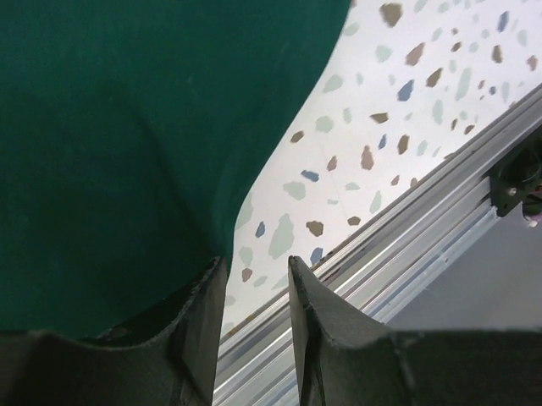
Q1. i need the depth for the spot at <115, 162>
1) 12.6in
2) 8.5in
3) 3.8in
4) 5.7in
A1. 4) 5.7in

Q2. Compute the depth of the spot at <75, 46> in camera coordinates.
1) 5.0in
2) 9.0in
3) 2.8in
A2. 1) 5.0in

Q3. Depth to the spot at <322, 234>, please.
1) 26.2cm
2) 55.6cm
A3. 1) 26.2cm

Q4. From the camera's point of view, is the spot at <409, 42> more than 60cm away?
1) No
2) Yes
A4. 1) No

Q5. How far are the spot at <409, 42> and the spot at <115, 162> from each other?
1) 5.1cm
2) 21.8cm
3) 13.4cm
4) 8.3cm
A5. 2) 21.8cm

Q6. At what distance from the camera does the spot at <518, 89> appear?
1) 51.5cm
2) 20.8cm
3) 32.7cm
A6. 3) 32.7cm

